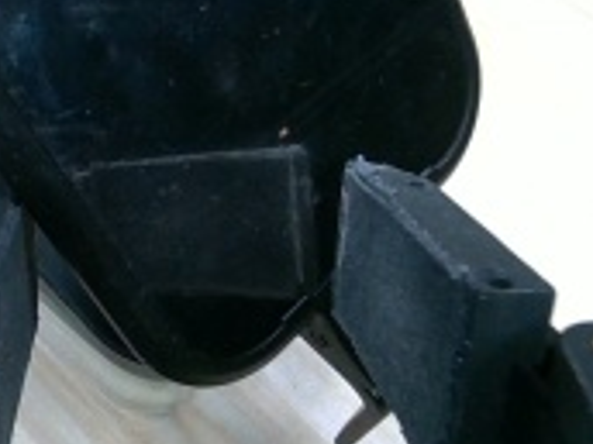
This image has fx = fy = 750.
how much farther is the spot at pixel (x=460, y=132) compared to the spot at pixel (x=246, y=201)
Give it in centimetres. 2.0
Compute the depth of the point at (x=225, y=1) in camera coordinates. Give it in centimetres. 9.3
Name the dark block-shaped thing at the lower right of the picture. a gripper finger
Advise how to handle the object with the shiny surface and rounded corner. Grip it gently by its edge so that the glossy surface doesn't get scratched.
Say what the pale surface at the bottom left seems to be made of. light wood or wood-look flooring
